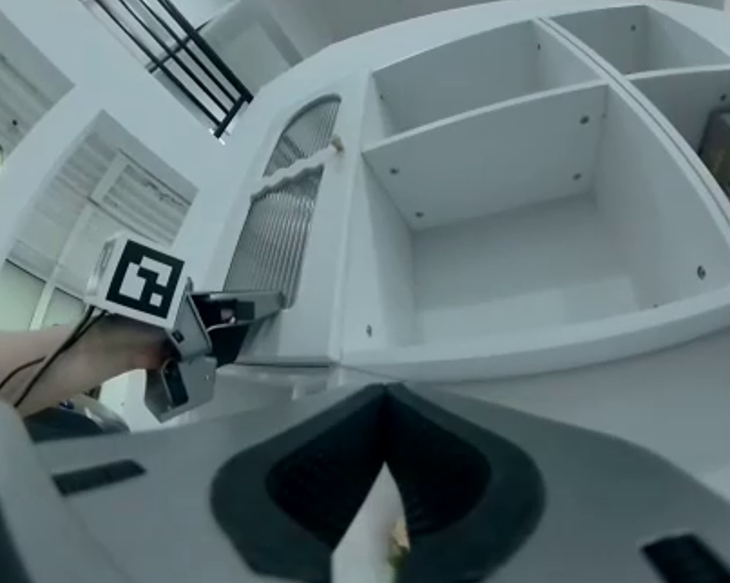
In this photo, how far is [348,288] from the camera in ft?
1.028

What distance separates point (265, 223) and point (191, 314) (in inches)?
10.17

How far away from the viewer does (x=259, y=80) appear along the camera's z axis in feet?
9.774

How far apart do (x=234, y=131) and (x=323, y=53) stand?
3.438 feet

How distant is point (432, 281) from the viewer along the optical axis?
52.9 cm

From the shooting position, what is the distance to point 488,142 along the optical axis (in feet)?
1.174

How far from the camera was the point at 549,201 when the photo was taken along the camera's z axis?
0.456 metres

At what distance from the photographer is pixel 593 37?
33.0 cm

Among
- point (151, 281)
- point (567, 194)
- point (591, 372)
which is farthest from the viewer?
point (567, 194)

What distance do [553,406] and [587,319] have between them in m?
0.148

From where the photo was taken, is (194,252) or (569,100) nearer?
(569,100)

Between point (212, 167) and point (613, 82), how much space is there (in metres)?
2.126

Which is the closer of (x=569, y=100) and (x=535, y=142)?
(x=569, y=100)

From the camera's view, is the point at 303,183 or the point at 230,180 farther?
the point at 230,180

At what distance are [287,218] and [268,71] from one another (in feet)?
13.005

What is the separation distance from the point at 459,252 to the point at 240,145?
1.716m

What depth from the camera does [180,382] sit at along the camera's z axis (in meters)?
0.228

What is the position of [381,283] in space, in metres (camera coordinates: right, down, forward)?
(0.024, -0.011, 0.399)

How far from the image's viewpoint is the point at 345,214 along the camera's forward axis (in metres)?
0.342

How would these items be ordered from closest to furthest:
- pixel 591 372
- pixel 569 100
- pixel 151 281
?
pixel 151 281
pixel 569 100
pixel 591 372

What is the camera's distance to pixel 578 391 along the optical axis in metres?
0.344

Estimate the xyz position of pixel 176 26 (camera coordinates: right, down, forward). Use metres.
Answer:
(-1.797, -2.320, 1.516)

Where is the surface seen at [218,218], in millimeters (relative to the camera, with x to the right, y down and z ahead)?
(-715, -336, 1208)
